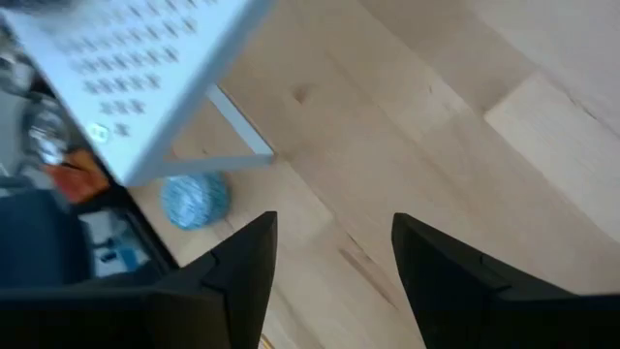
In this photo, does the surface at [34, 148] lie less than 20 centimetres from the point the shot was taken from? no
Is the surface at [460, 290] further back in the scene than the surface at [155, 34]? no
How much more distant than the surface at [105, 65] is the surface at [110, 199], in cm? Along the viewing axis, the surface at [110, 199] lies beyond the surface at [105, 65] by 21 centimetres.
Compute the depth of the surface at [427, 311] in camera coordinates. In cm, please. The scene depth at the surface at [427, 311] is 8 centimetres.
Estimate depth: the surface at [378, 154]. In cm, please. From where the picture was taken, the surface at [378, 154] is about 26 centimetres away.
